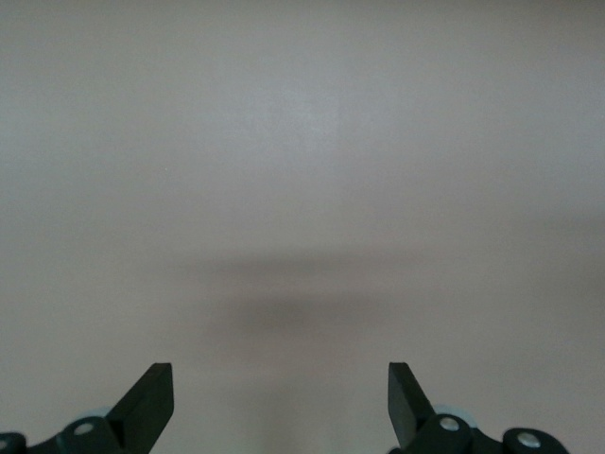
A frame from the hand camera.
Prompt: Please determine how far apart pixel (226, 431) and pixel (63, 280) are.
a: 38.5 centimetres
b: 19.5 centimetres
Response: a

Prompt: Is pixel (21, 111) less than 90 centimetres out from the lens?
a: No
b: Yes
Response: b

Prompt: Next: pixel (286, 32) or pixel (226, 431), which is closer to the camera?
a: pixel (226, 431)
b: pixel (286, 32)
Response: b

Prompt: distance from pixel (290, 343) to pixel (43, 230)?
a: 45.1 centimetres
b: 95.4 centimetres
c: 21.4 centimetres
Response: a

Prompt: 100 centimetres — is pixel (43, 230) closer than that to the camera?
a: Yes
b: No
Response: a

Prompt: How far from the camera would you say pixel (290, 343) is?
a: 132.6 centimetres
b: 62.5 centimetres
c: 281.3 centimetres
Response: b

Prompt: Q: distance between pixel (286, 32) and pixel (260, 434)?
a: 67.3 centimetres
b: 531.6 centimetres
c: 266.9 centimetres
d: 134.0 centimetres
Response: a

